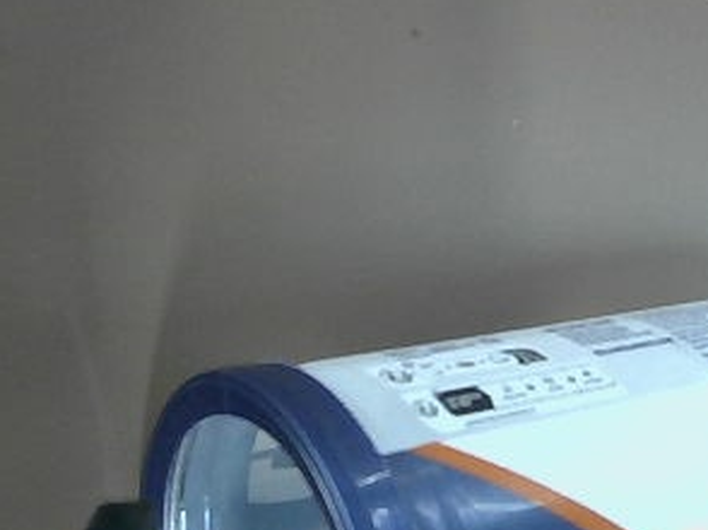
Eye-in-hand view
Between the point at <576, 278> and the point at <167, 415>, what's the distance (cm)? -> 12.2cm.
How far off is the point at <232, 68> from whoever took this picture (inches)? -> 8.6in.
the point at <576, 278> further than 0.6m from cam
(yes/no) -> No.
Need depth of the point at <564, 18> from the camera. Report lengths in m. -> 0.266m.
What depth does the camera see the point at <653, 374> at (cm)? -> 20.7cm.
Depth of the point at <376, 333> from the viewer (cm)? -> 24.7cm.
